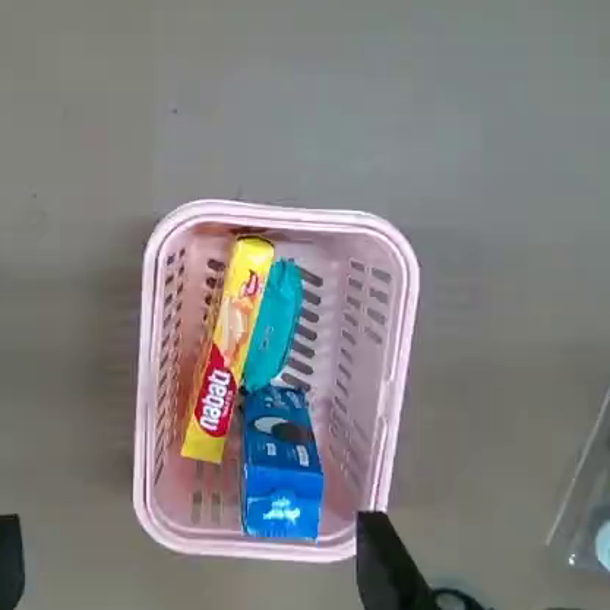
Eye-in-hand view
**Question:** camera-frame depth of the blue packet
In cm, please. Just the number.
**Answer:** 41.2

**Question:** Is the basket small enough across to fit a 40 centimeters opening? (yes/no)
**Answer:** Yes

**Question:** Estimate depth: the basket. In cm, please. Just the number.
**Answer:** 39.8

